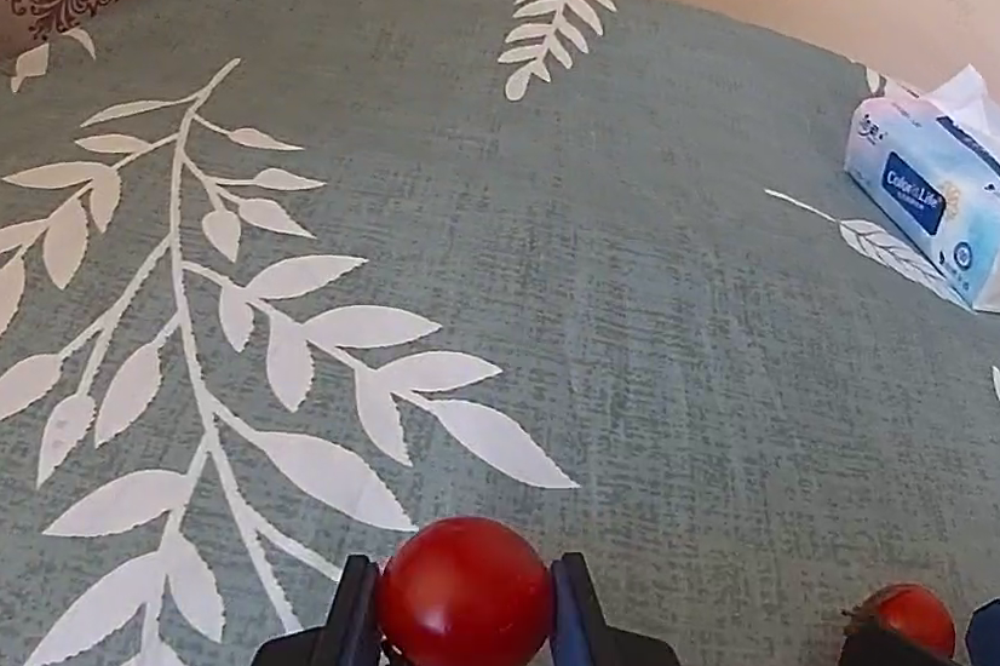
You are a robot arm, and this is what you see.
(1) Any idea how wide the red tomato at (461, 595) is?
Solution: 3 centimeters
(2) I want to know how far the tissue box is from the camera.
Solution: 27 centimeters
(3) Looking at this photo, what's the depth of the red tomato at (461, 595)?
Solution: 11 centimeters
